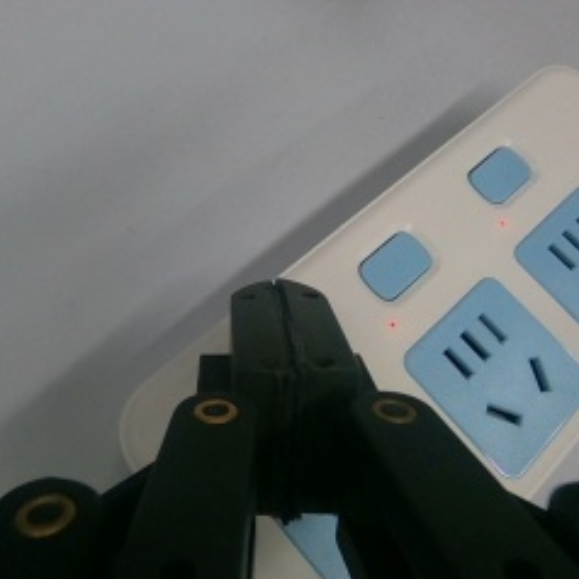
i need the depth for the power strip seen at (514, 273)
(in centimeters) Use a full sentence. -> The distance between the lens and the power strip seen at (514, 273) is 12.8 centimeters.
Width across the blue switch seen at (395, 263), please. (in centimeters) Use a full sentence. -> Width-wise, the blue switch seen at (395, 263) comes in at 1.1 centimeters.
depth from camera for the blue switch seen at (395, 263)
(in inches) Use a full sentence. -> The blue switch seen at (395, 263) sits 4.9 inches from the camera.
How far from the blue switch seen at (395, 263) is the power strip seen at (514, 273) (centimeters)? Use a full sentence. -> The real-world distance between the power strip seen at (514, 273) and the blue switch seen at (395, 263) is approximately 3.0 centimeters.
